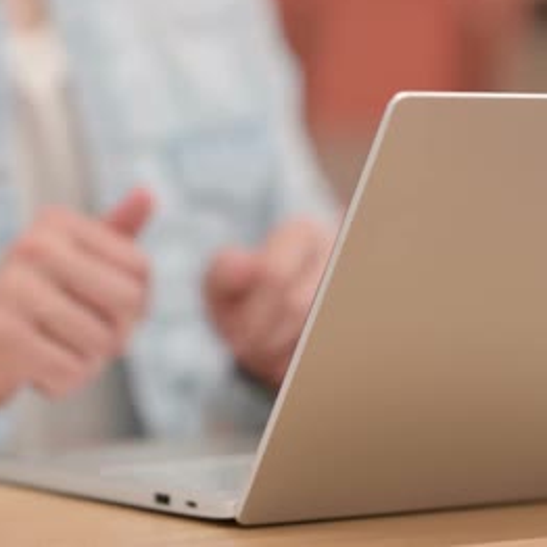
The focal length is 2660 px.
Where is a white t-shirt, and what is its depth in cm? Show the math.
Location: (40, 191)
Opposite edges: (36, 32), (78, 441)
Size in pixels = sqrt((78 - 36)**2 + (441 - 32)**2) = 411 px
Real size ~ 27.8 cm
Distance = focal length * real size / size in pixels = 2660 * 27.8 / 411 = 179.9 cm
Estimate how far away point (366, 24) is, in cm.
224.8
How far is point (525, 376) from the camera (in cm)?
118.3
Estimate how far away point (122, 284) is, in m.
1.385
